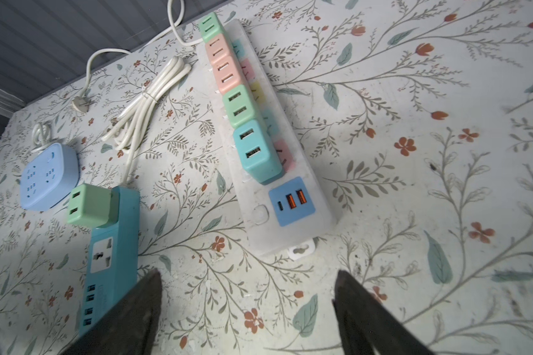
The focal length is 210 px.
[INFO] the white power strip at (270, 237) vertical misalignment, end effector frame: 2.1 inches down.
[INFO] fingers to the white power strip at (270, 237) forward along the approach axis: 3.1 inches.
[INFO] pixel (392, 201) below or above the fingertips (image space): Above.
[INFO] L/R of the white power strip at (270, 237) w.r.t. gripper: Right.
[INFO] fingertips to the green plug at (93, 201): 9.3 inches.
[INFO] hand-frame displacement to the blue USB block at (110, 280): 6.0 inches to the left; 5.3 inches down; 3.9 inches forward.
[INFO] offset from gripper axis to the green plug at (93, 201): 7.0 inches to the left; 2.5 inches down.
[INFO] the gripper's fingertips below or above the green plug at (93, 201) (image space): Below.
